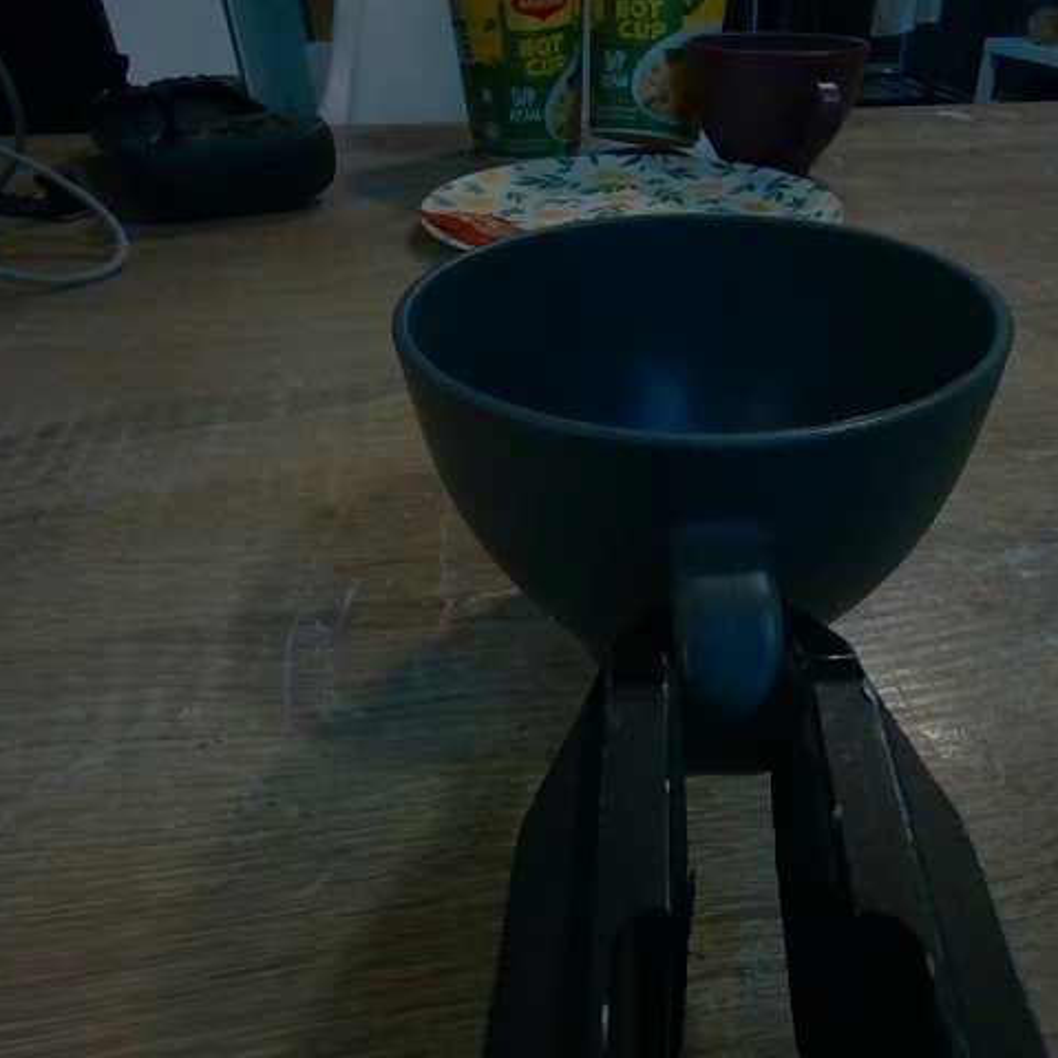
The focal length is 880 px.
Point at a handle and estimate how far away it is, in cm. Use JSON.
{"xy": [727, 621], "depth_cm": 9.2}
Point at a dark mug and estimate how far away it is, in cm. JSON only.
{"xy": [776, 96], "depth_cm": 44.3}
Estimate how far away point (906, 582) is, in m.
0.198
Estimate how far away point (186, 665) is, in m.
0.175
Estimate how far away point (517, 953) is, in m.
0.065
